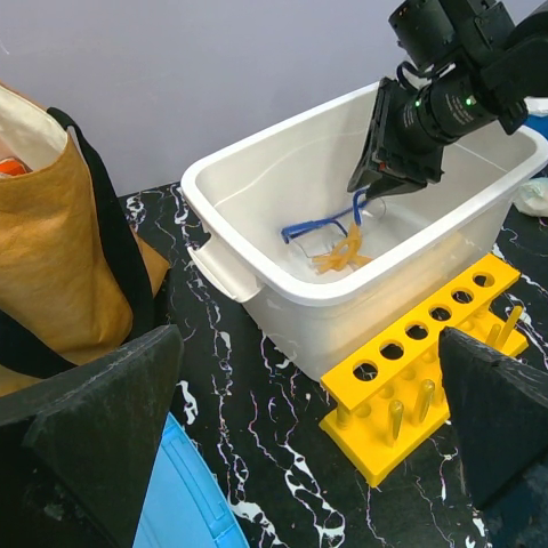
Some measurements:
Horizontal centring requires the yellow tube rack at (378,376) to move toward the left.
compared to the yellow tube rack at (378,376), the white tub at (284,176) is more to the left in this shot.
Vertical direction in the photo, the yellow tube rack at (378,376) to the white tub at (284,176): up.
